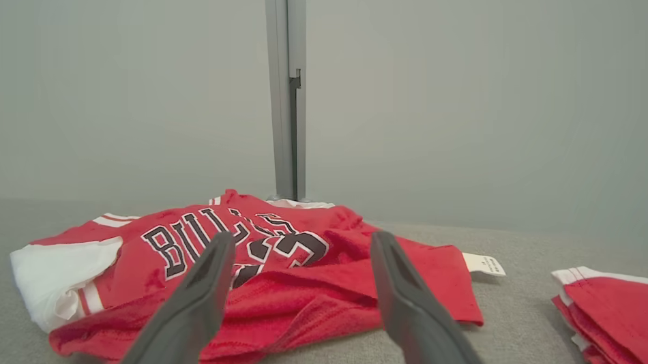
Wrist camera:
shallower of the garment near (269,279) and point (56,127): the garment near (269,279)
